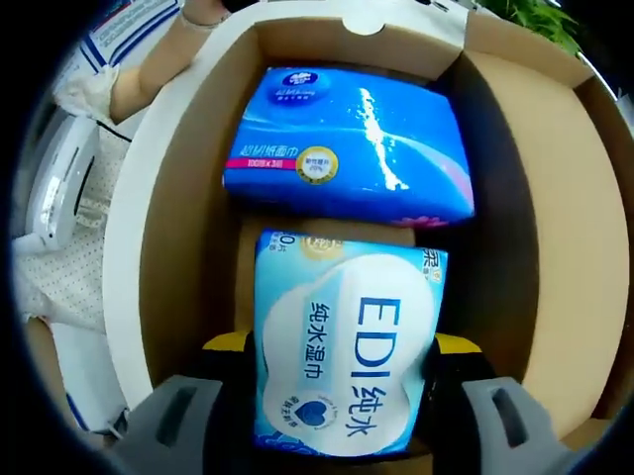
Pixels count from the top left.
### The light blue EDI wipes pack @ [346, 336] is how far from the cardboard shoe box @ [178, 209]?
8.7 cm

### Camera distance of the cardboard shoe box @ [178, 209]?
6.9 cm

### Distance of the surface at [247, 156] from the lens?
8.7 cm

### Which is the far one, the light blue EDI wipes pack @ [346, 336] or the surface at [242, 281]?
the surface at [242, 281]

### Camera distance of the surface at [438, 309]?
8.3 cm

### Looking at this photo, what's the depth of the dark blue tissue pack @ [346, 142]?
8.9 cm

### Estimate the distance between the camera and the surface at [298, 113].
9.0 cm

